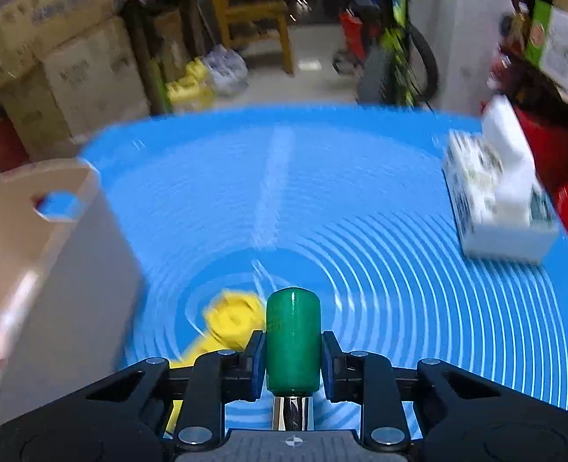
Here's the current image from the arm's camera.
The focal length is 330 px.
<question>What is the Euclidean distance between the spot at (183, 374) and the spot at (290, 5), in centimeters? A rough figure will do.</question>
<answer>~321 cm</answer>
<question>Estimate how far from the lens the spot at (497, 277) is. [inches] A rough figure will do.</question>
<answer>Depth: 10 in.</answer>
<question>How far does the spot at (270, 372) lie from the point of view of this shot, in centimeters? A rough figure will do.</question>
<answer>The spot at (270, 372) sits about 12 cm away.</answer>
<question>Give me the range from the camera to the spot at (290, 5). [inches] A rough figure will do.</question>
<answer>I'd say 98 in.</answer>
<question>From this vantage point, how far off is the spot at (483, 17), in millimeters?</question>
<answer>It's about 881 mm away.</answer>
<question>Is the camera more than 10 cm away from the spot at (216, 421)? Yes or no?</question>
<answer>no</answer>
